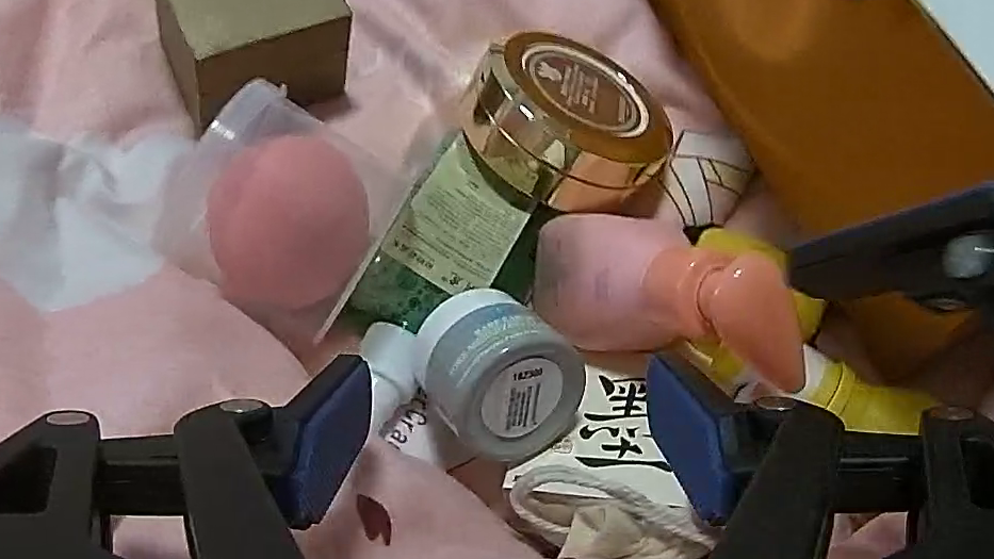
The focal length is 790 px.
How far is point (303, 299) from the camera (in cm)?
22.1
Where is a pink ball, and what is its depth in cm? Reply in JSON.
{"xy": [288, 213], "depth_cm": 22.1}
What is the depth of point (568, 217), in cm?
26.5
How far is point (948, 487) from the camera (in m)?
0.08
